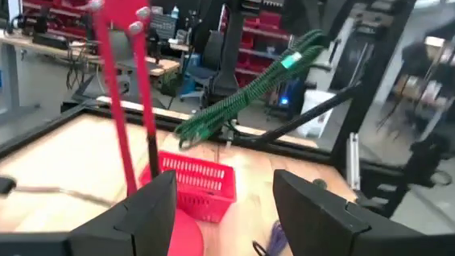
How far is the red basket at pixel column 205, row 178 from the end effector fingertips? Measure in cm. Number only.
38.0

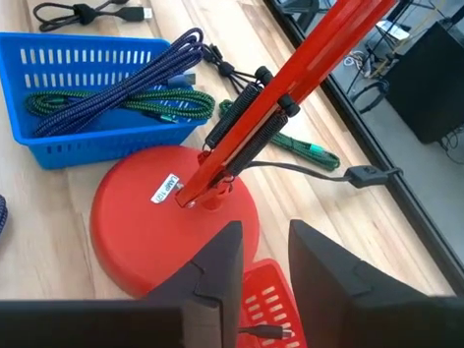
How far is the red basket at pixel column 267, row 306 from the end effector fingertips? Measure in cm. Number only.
17.0

